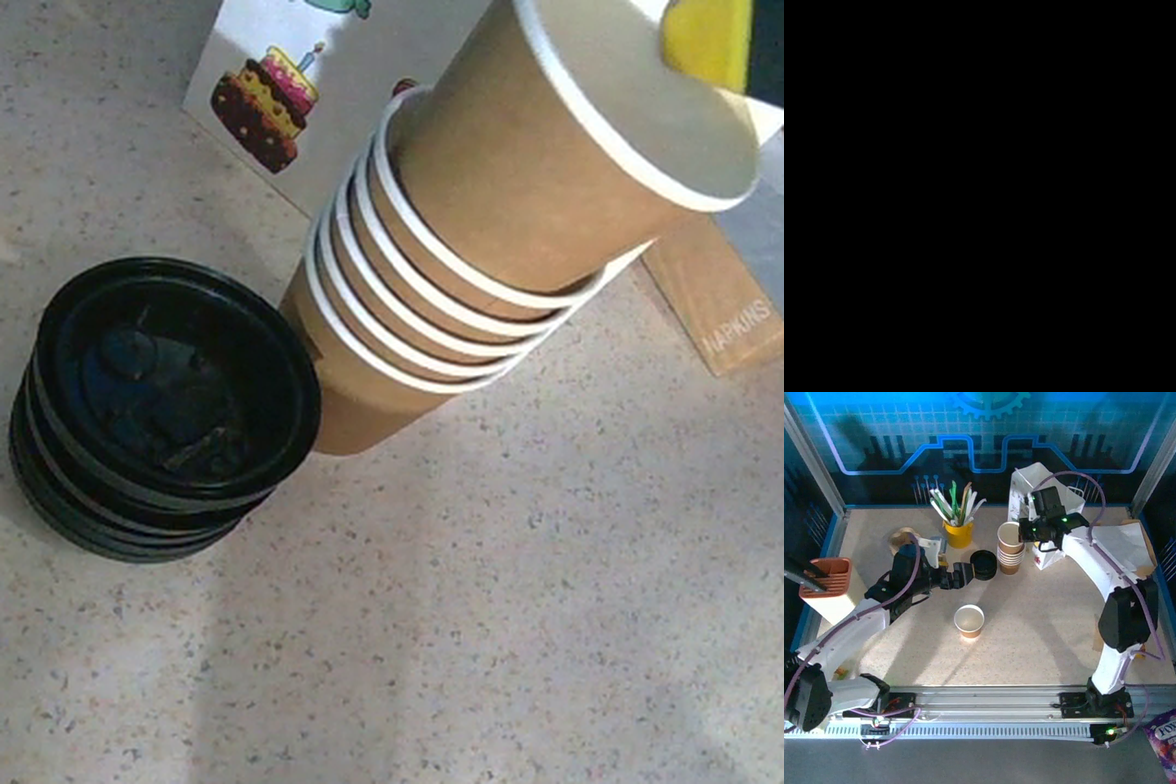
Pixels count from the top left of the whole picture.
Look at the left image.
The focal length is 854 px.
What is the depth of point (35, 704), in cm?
26.7
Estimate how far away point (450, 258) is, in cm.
24.2
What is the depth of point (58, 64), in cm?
39.8
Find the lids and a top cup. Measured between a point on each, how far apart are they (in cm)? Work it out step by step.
Lids: at (164, 402), depth ≈ 27.3 cm
Top cup: at (557, 136), depth ≈ 20.5 cm
Offset in the image plane ≈ 13.0 cm
Depth offset = 27.3 - 20.5 = 6.8 cm
Total distance = √(offset in the image plane² + depth offset²) = √(13.0² + 6.8²) = 14.7 cm
